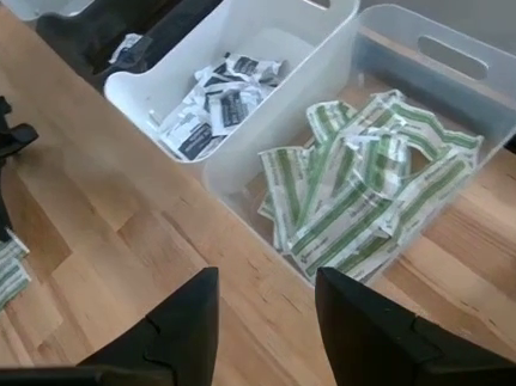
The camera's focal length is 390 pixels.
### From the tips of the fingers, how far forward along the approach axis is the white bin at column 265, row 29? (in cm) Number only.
35.3

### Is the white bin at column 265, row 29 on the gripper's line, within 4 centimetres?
No.

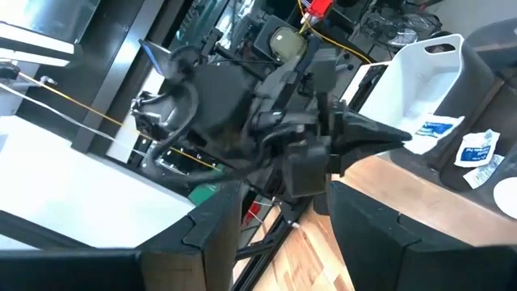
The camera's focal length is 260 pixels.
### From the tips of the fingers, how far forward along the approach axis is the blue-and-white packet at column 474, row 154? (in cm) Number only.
20.2

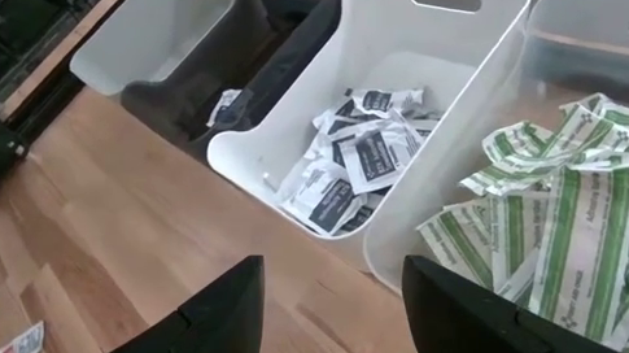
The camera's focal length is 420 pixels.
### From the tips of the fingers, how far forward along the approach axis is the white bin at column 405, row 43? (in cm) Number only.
27.2

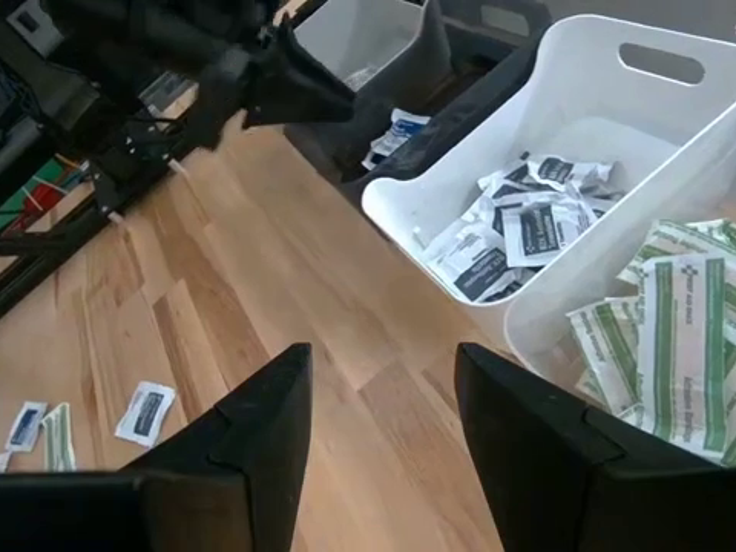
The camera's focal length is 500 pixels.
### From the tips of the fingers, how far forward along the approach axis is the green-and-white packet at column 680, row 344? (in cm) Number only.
10.1

